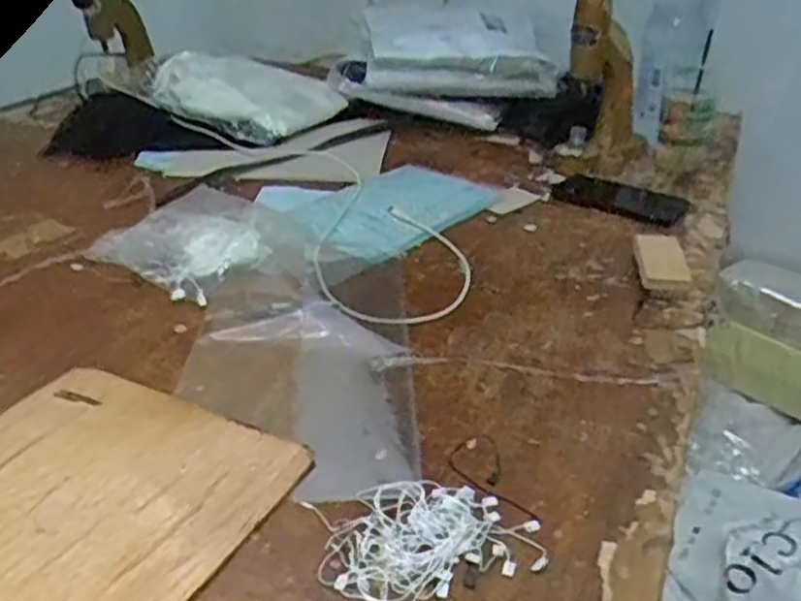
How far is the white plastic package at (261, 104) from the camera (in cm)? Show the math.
Opposite edges: (158, 66), (335, 116)
Real size: about 31.0 cm
Size in the image = sqrt((335 - 158)^2 + (116 - 66)^2) = 184 px
Focal length: about 740 px
Distance from the camera = focal length * real size / size in the image = 740 * 31.0 / 184 = 124.7 cm
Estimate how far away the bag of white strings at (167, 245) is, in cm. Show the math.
Opposite edges: (86, 257), (270, 250)
Real size: about 20.8 cm
Size in the image = sqrt((270 - 86)^2 + (257 - 250)^2) = 184 px
Distance from the camera = focal length * real size / size in the image = 740 * 20.8 / 184 = 83.7 cm
